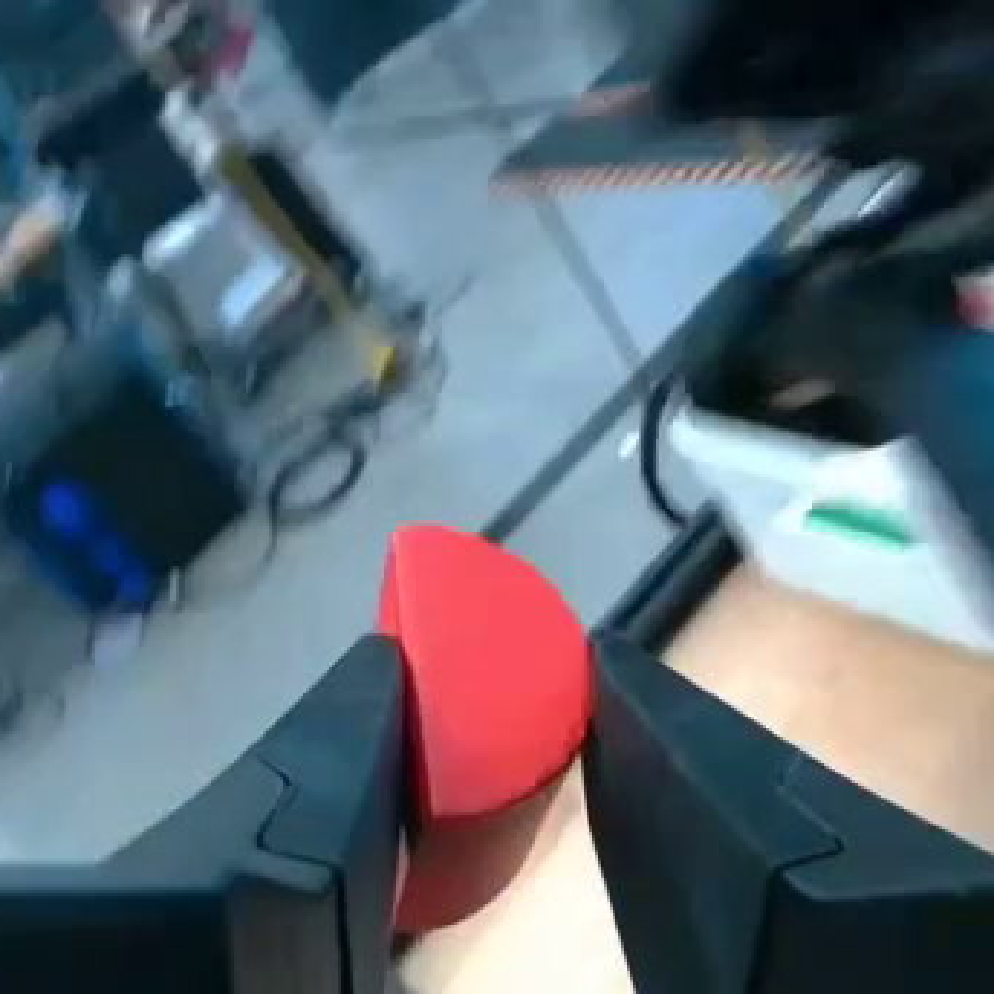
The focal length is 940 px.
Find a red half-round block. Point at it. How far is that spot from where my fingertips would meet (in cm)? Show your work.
Where the fingertips would meet: pixel (490, 693), depth ≈ 11.0 cm
Red half-round block: pixel (483, 622), depth ≈ 10.5 cm
Ahead = object depth - fingertip depth = 10.5 - 11.0 = -0.5 cm
Right of the fingertips ≈ -0.1 cm
Down from the fingertips ≈ -0.9 cm
Straight-line distance = √(ahead² + right² + down²) = √((-0.5)² + (-0.1)² + (-0.9)²) = 1.0 cm
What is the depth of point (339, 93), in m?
4.322
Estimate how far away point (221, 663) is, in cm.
204.6
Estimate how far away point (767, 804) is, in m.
0.067
